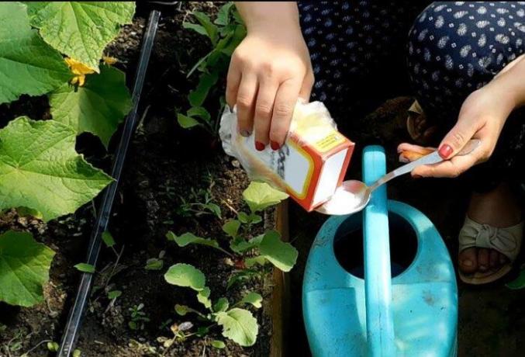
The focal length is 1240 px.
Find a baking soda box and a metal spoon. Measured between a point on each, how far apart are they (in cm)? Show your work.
Baking soda box: pixel (298, 156), depth ≈ 127.3 cm
Metal spoon: pixel (362, 192), depth ≈ 139.6 cm
Difference in the image plane ≈ 8.4 cm
Depth difference = 139.6 - 127.3 = 12.3 cm
Distance = √(difference in the image plane² + depth difference²) = √(8.4² + 12.3²) = 14.9 cm
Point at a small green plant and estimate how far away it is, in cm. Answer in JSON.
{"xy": [242, 240], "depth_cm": 154.5}
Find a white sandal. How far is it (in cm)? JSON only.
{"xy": [491, 242], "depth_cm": 162.8}
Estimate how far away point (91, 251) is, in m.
1.57
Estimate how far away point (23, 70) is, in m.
1.42
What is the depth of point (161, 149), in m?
1.66
